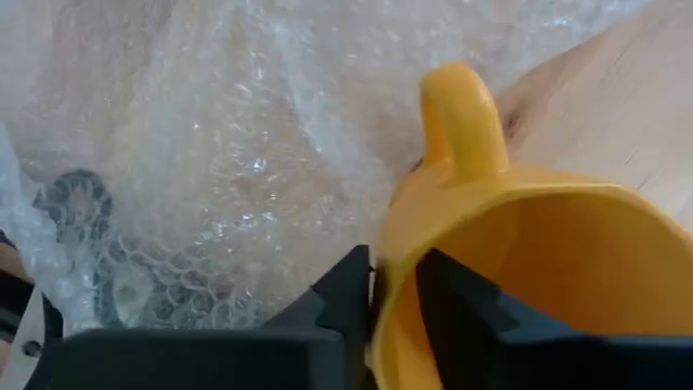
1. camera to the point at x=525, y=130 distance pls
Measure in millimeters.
170 mm.
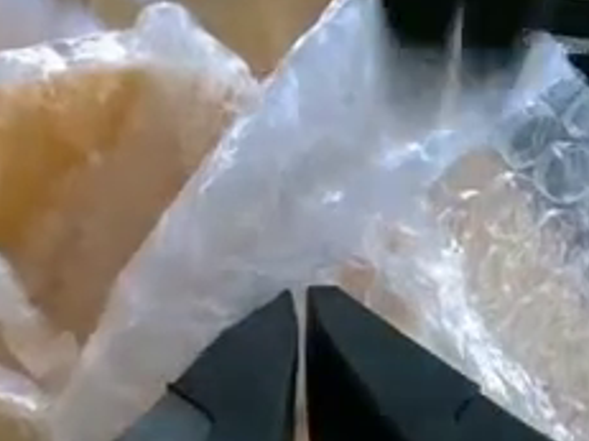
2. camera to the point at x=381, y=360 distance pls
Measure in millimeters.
83 mm.
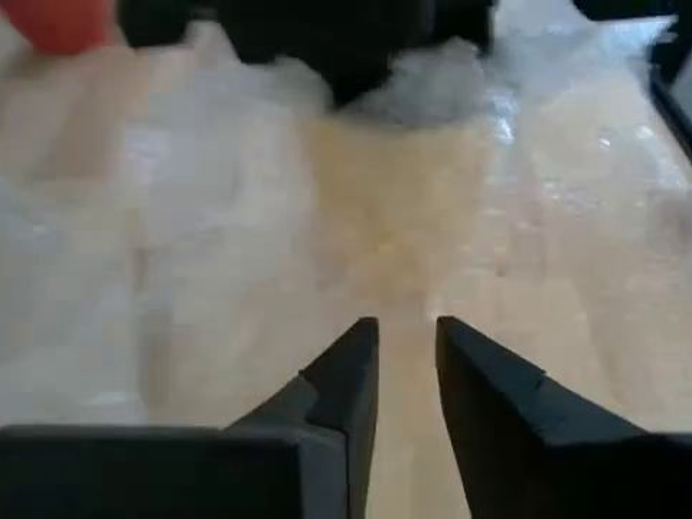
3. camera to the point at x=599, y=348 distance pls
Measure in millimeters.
212 mm.
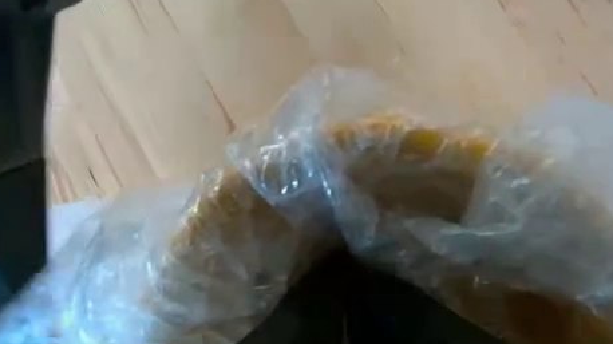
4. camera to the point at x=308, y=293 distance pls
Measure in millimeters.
75 mm.
